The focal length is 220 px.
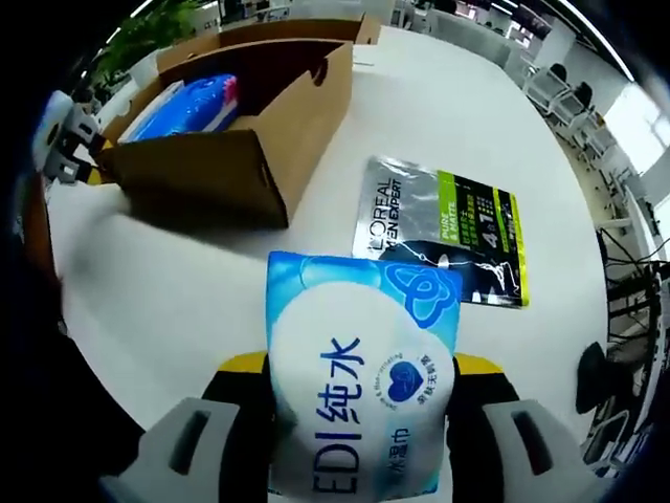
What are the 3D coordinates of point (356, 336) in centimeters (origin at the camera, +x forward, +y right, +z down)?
(7.8, 0.3, 3.0)

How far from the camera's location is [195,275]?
145 mm

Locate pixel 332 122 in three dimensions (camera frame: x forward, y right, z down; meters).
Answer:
(0.170, -0.014, -0.119)

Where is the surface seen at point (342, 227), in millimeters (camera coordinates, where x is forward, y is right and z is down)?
(163, -4, -21)

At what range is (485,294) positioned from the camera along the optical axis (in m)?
0.152

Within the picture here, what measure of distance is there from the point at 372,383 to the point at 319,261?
5.3cm

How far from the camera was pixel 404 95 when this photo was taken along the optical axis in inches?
9.34

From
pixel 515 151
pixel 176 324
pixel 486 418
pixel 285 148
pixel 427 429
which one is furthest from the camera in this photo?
pixel 515 151

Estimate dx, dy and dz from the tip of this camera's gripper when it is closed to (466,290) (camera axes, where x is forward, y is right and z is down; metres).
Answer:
(0.024, 0.080, -0.029)

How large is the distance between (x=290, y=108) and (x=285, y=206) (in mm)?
62

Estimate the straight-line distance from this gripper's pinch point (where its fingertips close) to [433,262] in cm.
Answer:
7.9

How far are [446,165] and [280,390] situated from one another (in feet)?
0.747

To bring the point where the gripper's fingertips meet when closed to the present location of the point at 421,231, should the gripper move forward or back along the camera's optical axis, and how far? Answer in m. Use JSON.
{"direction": "forward", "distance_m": 0.037}

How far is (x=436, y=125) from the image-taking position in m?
0.217

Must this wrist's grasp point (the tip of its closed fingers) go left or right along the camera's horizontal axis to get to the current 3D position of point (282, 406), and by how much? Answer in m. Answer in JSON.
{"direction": "left", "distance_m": 0.038}

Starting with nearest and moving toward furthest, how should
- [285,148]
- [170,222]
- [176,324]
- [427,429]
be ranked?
1. [427,429]
2. [285,148]
3. [176,324]
4. [170,222]

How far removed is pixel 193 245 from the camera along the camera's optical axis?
0.153 m

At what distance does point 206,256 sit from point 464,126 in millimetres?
326

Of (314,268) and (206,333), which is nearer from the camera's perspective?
(314,268)

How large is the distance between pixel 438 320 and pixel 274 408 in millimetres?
78

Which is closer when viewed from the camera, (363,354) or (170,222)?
(363,354)

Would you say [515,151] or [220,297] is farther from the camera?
[515,151]

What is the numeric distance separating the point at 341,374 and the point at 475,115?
1.194 feet

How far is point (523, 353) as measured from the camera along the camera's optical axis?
0.138 meters

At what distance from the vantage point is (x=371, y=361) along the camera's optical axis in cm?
7.7

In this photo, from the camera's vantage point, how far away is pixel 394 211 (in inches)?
6.65

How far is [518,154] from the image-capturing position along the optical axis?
22.2 centimetres
